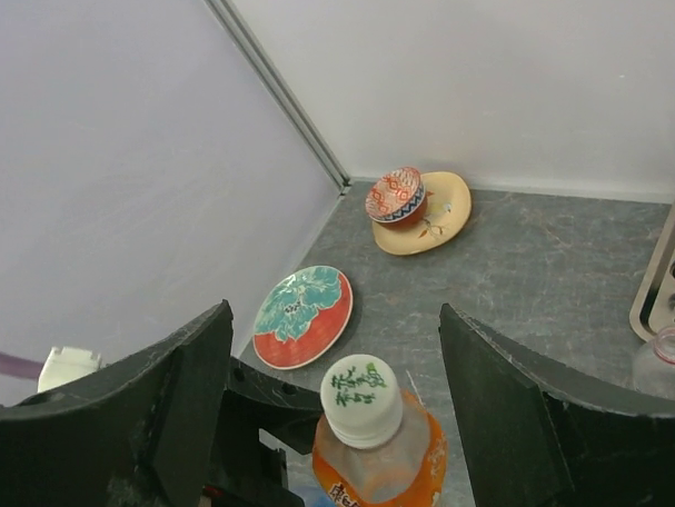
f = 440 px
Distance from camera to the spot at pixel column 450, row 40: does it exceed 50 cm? yes
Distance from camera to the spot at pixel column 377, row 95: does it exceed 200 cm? no
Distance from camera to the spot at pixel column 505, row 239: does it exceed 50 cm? yes
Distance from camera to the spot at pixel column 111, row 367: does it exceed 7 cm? yes
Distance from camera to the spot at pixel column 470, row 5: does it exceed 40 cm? yes
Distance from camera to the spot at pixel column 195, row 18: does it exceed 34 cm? yes
